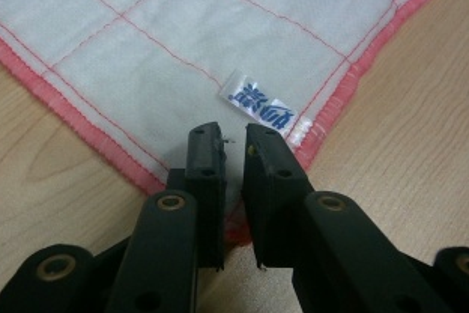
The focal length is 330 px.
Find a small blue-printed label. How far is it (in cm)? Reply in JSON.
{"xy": [242, 92], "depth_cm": 12.9}
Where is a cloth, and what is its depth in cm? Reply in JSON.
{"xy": [125, 36], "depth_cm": 13.5}
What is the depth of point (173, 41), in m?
0.136
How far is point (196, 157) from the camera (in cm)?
8.3
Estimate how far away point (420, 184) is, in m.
0.120
